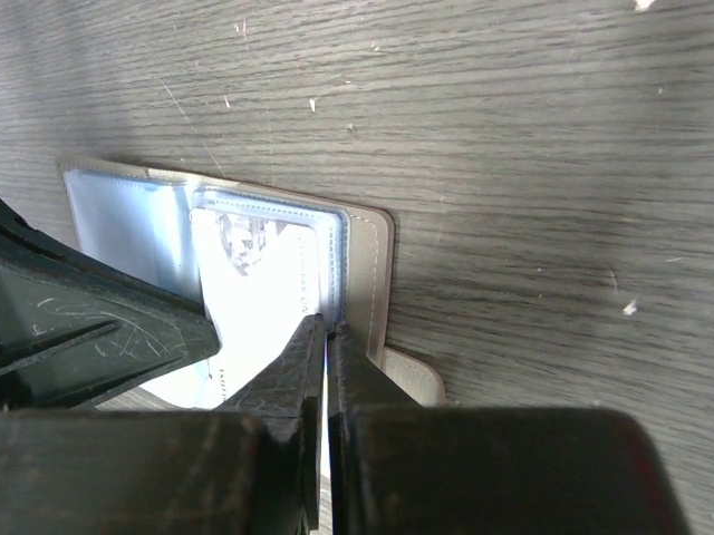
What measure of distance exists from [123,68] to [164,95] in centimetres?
2.5

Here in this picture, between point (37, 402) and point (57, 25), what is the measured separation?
0.15 m

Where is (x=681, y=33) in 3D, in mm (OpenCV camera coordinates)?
(57, -42, 88)

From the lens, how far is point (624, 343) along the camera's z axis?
10.9 centimetres

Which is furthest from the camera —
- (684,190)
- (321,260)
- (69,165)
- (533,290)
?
(69,165)

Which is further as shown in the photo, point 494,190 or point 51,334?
point 51,334

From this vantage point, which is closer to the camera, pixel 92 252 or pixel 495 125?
pixel 495 125

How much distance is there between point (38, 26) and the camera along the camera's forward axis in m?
0.20

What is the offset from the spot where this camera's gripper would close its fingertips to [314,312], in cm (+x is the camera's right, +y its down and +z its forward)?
(-0.4, -0.6, 0.0)

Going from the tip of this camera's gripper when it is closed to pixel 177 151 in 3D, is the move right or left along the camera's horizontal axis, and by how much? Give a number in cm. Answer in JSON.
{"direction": "left", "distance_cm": 5.5}

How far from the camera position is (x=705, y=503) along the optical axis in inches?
4.30

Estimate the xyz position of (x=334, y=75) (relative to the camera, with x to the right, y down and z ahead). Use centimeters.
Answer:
(-0.6, -5.1, 12.8)

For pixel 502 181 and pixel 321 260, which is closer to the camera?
pixel 502 181

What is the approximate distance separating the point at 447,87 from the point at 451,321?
59mm

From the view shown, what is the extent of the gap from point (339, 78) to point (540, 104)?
5.2 cm

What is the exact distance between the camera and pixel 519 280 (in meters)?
0.12

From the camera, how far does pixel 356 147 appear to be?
131mm

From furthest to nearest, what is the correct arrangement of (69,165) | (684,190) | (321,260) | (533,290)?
(69,165) > (321,260) > (533,290) > (684,190)

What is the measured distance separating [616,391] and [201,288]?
13.8 centimetres

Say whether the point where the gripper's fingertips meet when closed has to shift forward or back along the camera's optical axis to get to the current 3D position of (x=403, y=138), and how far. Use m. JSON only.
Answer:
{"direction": "back", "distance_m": 0.026}

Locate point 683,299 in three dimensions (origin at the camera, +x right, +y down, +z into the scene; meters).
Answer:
(0.066, 0.006, 0.100)

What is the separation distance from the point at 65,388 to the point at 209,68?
0.12 m

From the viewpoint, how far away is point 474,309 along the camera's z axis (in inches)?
4.98

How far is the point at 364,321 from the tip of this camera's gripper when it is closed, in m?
0.01

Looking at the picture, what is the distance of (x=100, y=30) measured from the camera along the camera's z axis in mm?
177

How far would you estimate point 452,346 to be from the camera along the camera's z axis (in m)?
0.13

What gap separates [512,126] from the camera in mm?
108
